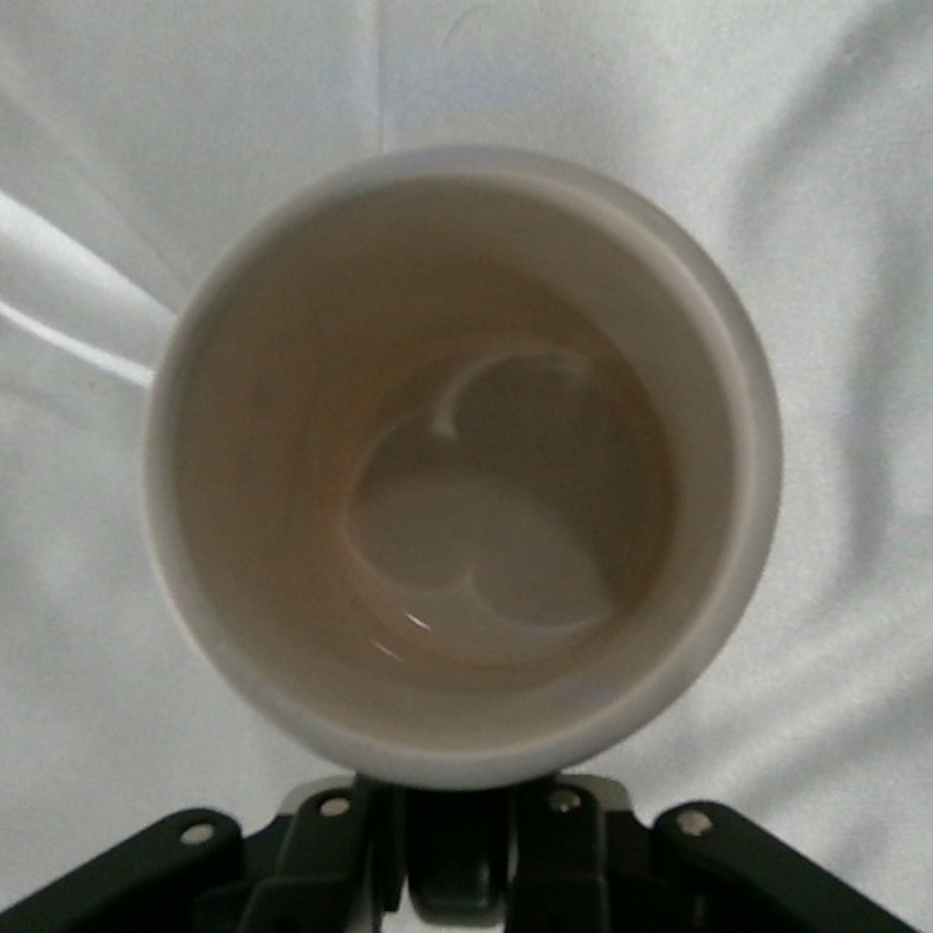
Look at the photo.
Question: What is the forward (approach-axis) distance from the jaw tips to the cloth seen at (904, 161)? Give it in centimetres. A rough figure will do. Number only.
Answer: 6

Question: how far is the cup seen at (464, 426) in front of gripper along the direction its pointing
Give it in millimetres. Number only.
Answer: 38

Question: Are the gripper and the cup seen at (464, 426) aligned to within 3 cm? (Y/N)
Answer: N

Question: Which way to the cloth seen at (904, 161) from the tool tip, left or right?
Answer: right

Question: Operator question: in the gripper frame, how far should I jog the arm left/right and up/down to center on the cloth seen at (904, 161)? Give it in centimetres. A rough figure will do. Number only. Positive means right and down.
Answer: (12, -14)

